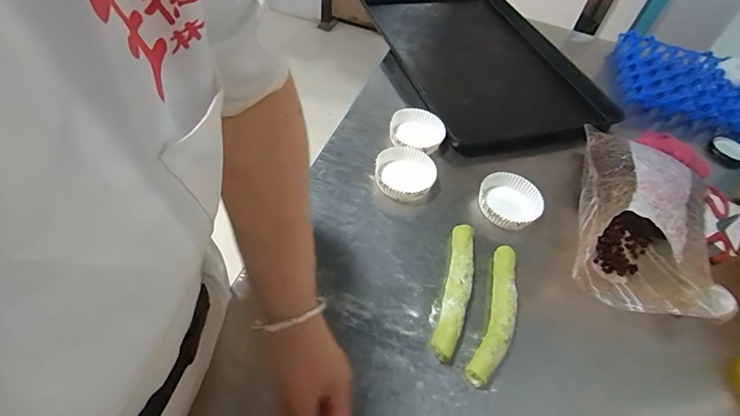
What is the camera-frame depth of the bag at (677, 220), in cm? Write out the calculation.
Opposite edges: (644, 144), (644, 312)
Actual size across the view ~ 25.3 cm
Apparent size = 312 - 144 = 168 px
Focal length ~ 400 px
Depth = focal length * actual size / apparent size = 400 * 25.3 / 168 = 60.2 cm
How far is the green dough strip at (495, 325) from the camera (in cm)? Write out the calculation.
Opposite edges: (512, 248), (477, 388)
Actual size across the view ~ 18.5 cm
Apparent size = sqrt((512 - 477)**2 + (388 - 248)**2) = 144 px
Depth = focal length * actual size / apparent size = 400 * 18.5 / 144 = 51.4 cm
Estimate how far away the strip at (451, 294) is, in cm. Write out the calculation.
Opposite edges: (469, 225), (442, 362)
Actual size across the view ~ 18.6 cm
Apparent size = sqrt((469 - 442)**2 + (362 - 225)**2) = 140 px
Depth = focal length * actual size / apparent size = 400 * 18.6 / 140 = 53.1 cm
